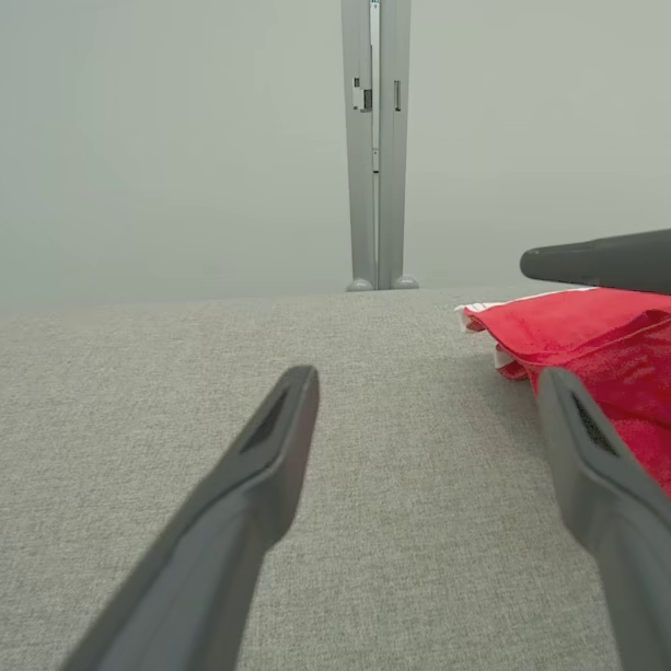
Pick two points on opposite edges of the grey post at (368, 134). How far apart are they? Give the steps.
Real size ~ 7.7 cm
Edge pixels: (347, 135), (408, 134)
Size in the image = sqrt((408 - 347)**2 + (135 - 134)**2) = 61 px
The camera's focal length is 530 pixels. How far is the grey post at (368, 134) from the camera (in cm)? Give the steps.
Distance from the camera = focal length * real size / size in the image = 530 * 7.7 / 61 = 66.9 cm
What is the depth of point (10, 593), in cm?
20.2
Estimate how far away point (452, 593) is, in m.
0.21
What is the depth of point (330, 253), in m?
0.75
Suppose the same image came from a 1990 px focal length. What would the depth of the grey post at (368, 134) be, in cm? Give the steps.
Distance from the camera = focal length * real size / size in the image = 1990 * 7.7 / 61 = 251.2 cm
